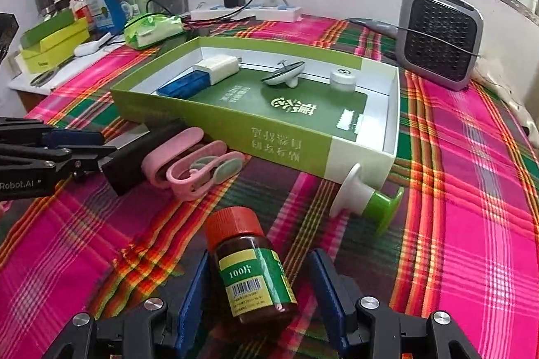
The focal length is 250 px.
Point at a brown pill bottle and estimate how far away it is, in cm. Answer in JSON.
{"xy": [252, 273], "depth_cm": 9.5}
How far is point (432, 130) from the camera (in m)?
0.193
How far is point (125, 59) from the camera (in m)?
0.352
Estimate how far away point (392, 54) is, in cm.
31.1
